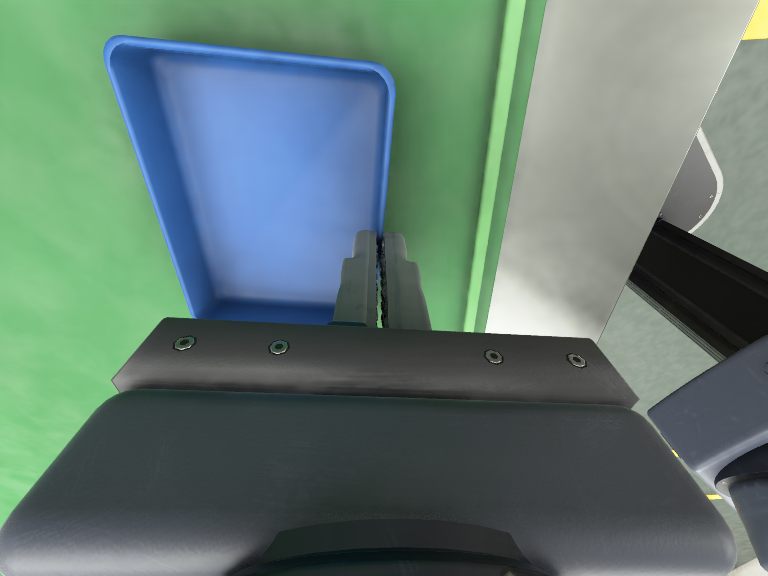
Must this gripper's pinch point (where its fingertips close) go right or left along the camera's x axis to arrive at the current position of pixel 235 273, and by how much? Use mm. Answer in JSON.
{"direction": "left", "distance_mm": 93}

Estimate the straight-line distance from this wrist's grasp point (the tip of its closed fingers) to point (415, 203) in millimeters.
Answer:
38

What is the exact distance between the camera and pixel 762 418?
0.32m

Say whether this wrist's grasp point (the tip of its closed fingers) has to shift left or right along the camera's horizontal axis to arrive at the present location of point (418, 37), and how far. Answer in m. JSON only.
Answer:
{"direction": "right", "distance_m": 0.018}

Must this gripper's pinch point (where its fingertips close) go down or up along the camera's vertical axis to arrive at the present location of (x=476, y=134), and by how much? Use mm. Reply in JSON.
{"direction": "up", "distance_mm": 58}

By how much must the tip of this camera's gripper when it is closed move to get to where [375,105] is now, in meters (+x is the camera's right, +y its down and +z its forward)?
(-0.001, -0.065, -0.017)

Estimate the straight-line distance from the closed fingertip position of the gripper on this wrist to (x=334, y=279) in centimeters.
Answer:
5.0

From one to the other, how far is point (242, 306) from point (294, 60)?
0.14 meters

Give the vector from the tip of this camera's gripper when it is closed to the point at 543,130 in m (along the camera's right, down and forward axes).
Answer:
(0.088, -0.064, 0.003)

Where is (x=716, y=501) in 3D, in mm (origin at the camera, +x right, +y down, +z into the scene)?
(2663, 1710, 2472)

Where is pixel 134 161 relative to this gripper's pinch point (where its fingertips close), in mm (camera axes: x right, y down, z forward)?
(-129, -46, 0)

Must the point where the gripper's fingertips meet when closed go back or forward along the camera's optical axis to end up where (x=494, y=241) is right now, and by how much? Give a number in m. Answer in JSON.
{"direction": "forward", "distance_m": 0.030}

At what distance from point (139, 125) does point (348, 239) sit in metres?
0.11

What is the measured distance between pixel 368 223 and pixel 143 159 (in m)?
0.11

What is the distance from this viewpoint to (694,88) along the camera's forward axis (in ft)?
0.51

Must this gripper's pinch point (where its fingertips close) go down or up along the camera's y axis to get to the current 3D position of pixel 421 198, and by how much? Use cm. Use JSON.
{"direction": "up", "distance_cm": 3.0}

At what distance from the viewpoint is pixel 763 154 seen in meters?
0.98

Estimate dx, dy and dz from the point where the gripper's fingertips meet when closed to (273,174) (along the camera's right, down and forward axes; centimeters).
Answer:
(-5.6, -3.9, 0.1)

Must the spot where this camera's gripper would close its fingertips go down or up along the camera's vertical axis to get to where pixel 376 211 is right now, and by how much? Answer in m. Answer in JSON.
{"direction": "up", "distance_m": 0.022}

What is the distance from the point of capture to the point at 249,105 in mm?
146
